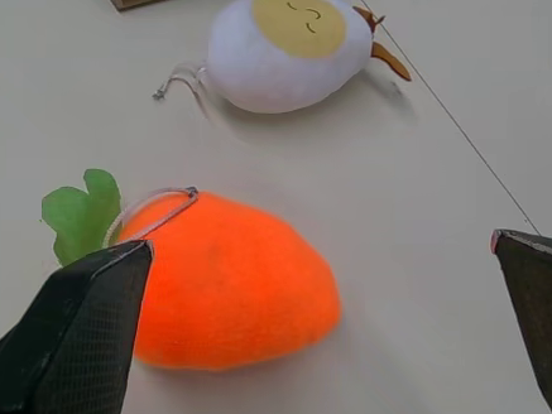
Between the surface at x=310, y=378 and the surface at x=29, y=322, the object deeper in the scene is the surface at x=310, y=378.
The range from the camera to the surface at x=300, y=59 is 23.7 cm.
Relative to the camera, the surface at x=350, y=22 sits at a depth of 25.5 cm.
The surface at x=29, y=322 and the surface at x=221, y=63 sit about 18.8 cm from each other.
Between the surface at x=197, y=303 and the surface at x=109, y=336, the lens is nearest to the surface at x=109, y=336.
The range from the camera to the surface at x=221, y=63 is 23.5 cm.
